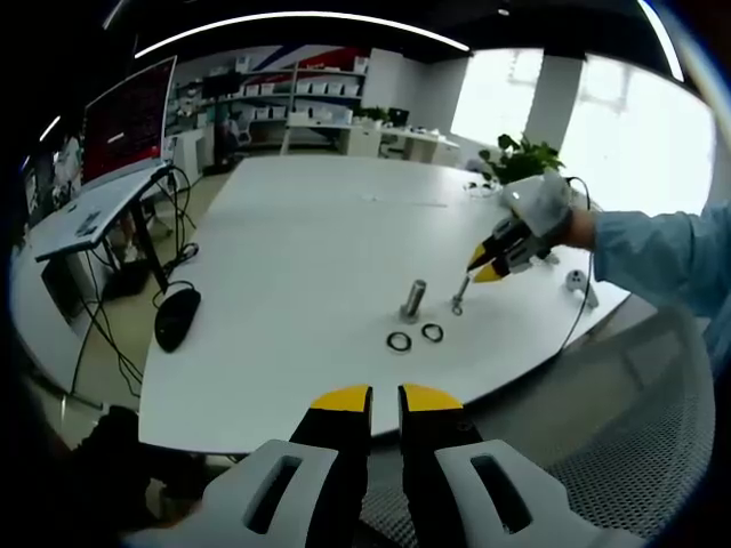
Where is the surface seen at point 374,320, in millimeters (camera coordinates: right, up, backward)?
(-11, -63, -360)

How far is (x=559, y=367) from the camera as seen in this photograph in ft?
1.092

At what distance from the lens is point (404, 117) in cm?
346.3

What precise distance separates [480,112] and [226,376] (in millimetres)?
4512

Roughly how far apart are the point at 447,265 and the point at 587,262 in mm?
764

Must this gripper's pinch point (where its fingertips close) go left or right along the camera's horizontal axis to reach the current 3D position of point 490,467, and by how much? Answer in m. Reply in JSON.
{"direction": "right", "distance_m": 0.035}

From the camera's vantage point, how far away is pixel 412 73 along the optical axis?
4.150 meters

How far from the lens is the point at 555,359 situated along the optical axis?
0.347 meters

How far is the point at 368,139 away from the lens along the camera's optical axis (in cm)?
280.6

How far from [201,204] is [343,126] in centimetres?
208.6

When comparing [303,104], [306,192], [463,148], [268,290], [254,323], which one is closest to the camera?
[254,323]

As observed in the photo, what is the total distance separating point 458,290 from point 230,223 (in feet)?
1.798

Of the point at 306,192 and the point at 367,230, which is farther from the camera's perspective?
the point at 306,192

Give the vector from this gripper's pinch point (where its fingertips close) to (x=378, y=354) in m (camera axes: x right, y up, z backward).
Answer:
(-0.002, -0.053, -0.191)

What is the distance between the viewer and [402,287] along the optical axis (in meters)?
0.428

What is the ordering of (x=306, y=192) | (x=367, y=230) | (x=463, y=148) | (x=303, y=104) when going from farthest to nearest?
(x=303, y=104)
(x=463, y=148)
(x=306, y=192)
(x=367, y=230)

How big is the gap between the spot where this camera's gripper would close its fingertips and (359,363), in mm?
187

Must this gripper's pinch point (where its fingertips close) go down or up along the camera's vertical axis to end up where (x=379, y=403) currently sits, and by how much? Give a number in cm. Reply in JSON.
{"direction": "down", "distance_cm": 9.9}

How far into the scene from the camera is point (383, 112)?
3002mm

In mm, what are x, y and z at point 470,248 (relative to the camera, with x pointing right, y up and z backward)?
(225, 76, -585)

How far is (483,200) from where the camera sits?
0.958 metres

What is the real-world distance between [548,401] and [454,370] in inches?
7.11

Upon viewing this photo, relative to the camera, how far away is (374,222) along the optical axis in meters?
0.600

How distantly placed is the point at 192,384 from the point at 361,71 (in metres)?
6.109

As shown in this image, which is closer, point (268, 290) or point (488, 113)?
point (268, 290)

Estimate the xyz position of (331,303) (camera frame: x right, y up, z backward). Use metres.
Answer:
(-0.078, -0.039, -0.371)

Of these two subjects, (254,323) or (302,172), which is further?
(302,172)
